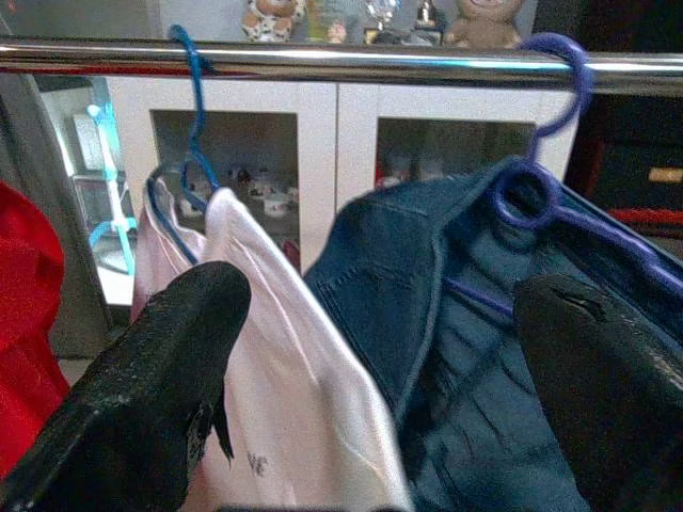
Q: How much distance separates the camera from the surface at [323, 344], in inches?
A: about 7.2 in
Q: How much distance separates the camera from the surface at [30, 368], in inches?
A: about 8.8 in
Q: How much distance separates the camera from the surface at [644, 304], in inches?
A: about 7.5 in
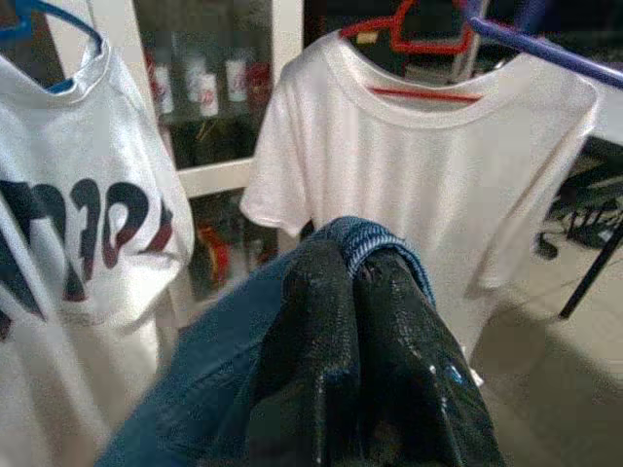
Q: How much distance separates the camera from the surface at [516, 261], in inches?
A: about 18.7 in
Q: How much distance separates the camera from the surface at [334, 265], in inches?
A: about 3.0 in
Q: How much distance separates the camera from the surface at [448, 229], in inches?
A: about 18.5 in
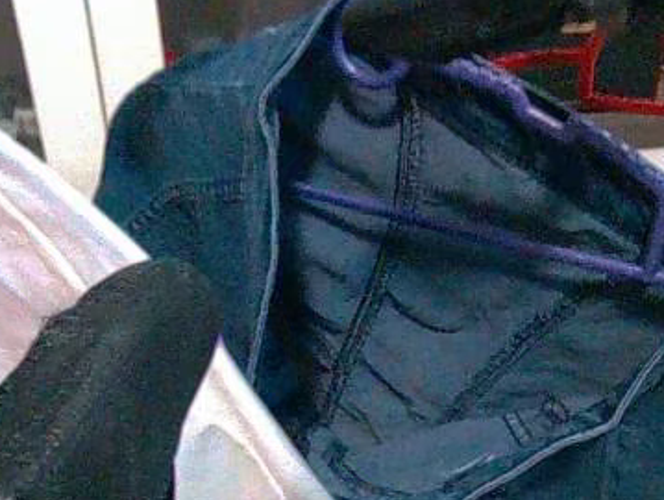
Q: How much distance separates the camera from the surface at [50, 334], in inches?
A: about 3.1 in
Q: How much distance separates the camera from the surface at [470, 106], in inches?
A: about 12.0 in
Q: How much distance separates the camera from the surface at [217, 208], in inches?
A: about 12.8 in
